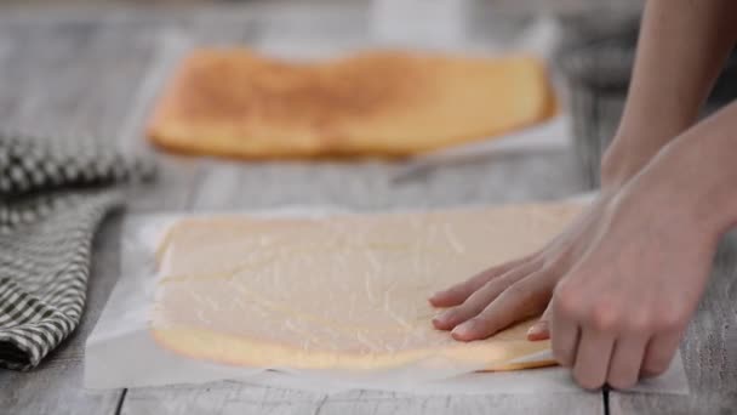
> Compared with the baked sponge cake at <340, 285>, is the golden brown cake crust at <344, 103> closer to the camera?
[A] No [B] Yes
A
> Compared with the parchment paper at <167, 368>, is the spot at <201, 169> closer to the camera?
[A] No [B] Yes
A
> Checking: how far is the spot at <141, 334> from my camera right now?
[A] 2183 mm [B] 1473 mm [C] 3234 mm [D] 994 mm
D
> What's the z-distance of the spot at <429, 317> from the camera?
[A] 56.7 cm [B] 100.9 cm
B
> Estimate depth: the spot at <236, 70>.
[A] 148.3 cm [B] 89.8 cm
A
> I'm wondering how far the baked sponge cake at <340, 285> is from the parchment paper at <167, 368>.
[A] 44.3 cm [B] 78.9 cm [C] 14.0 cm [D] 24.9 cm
C
